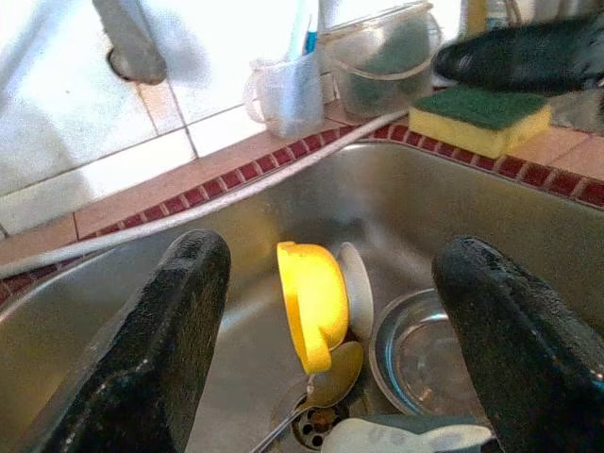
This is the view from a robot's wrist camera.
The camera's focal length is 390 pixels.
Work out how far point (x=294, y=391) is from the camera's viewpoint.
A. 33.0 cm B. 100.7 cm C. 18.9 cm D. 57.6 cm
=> A
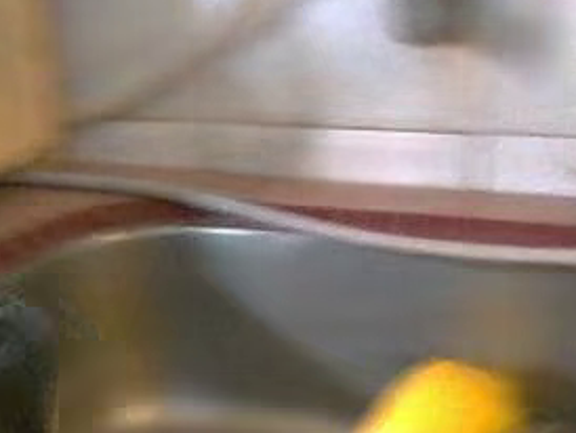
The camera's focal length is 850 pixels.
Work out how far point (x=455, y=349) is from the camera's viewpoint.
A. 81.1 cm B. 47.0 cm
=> B
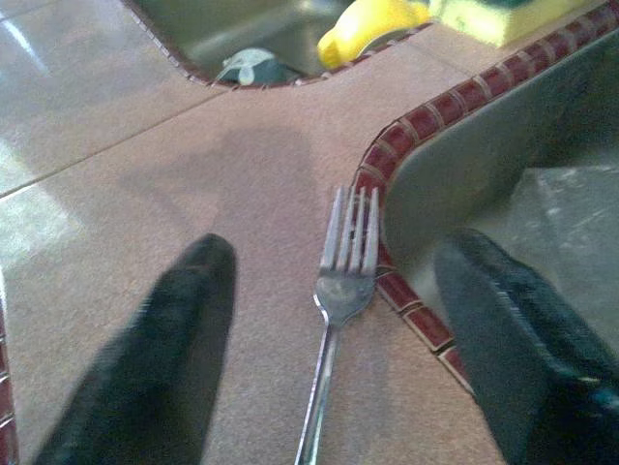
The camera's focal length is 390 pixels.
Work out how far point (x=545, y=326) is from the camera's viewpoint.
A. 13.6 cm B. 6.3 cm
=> B
